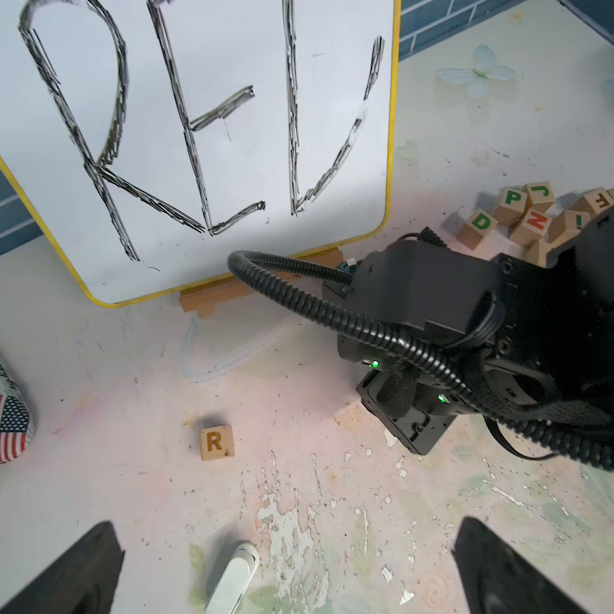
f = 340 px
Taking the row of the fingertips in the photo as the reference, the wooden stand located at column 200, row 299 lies above it.
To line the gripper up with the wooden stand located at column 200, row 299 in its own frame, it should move 98 millimetres left and 61 millimetres down.
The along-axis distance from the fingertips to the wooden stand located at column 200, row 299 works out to 300 millimetres.
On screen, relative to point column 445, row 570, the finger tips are higher.
